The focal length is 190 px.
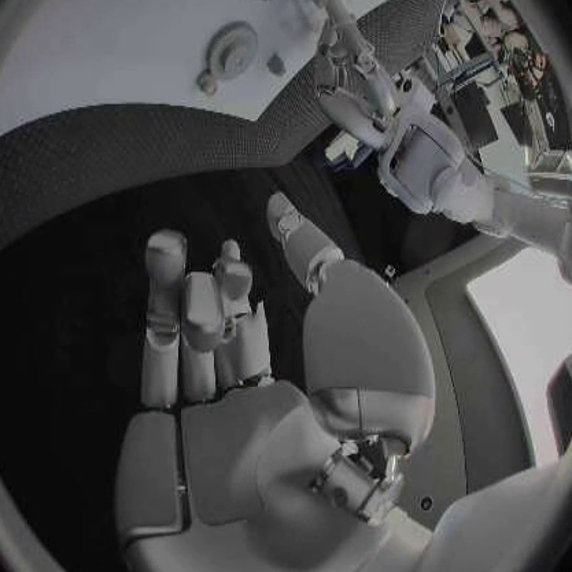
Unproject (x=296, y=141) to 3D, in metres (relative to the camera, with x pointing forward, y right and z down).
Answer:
(0.551, 0.042, -0.391)

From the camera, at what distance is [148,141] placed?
0.167 metres

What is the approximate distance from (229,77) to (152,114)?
9.7 cm

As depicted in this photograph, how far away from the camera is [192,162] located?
0.285m

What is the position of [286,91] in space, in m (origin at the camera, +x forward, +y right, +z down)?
(0.267, 0.004, -0.289)

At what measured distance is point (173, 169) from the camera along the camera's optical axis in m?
0.259

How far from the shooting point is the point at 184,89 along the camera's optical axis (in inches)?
5.52

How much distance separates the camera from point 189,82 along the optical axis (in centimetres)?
13.7

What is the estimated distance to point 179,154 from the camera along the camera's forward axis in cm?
23.6

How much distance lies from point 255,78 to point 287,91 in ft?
0.333

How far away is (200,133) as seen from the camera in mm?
233

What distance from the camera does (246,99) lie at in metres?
0.226

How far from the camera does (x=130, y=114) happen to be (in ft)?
0.379

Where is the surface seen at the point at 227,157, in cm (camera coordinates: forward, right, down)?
(36.1, -13.1, -23.3)

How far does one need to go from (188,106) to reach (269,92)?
0.146 meters

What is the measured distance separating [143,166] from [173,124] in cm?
7.1
